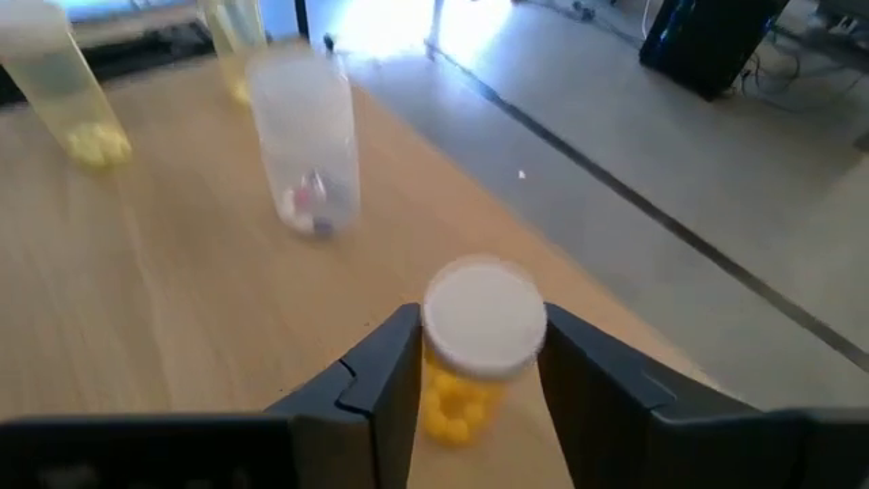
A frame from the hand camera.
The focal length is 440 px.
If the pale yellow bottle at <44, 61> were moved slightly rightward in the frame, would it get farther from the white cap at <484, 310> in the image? no
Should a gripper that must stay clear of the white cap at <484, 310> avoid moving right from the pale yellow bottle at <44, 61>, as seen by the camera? yes
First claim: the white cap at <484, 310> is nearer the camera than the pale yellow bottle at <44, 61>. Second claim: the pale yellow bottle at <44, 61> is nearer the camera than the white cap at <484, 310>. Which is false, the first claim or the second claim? the second claim
